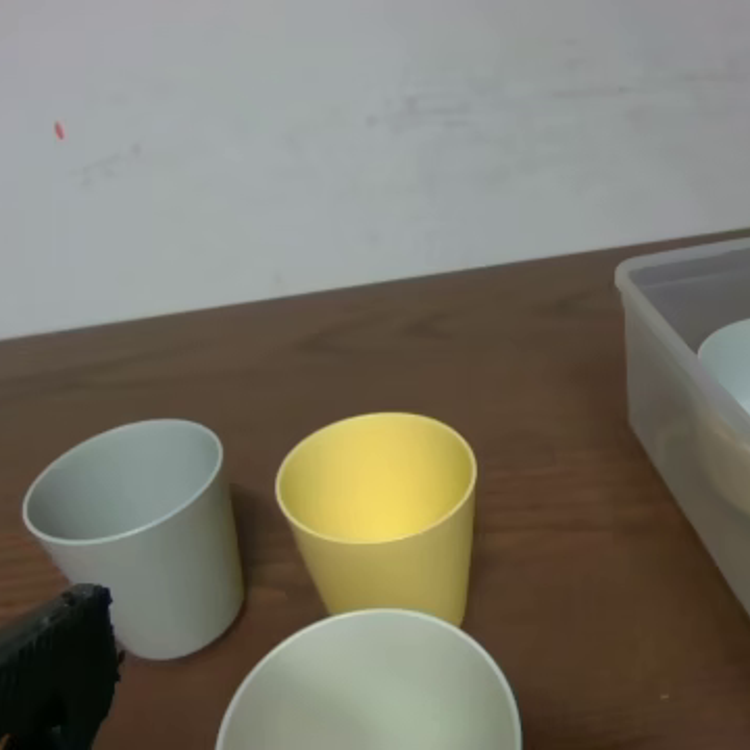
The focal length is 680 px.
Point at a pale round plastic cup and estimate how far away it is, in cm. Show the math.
Position in the image: (96, 490)
Edges: (88, 440), (231, 621)
Size in the image = √((231 - 88)² + (621 - 440)²) = 231 px
Physical size ≈ 10.1 cm
Distance from the camera = focal length · physical size / size in the image = 680 · 10.1 / 231 = 29.7 cm
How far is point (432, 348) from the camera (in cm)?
49.8
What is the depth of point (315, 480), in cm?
28.1
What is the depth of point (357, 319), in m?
0.55
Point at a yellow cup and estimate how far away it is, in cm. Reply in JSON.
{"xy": [373, 482], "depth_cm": 30.0}
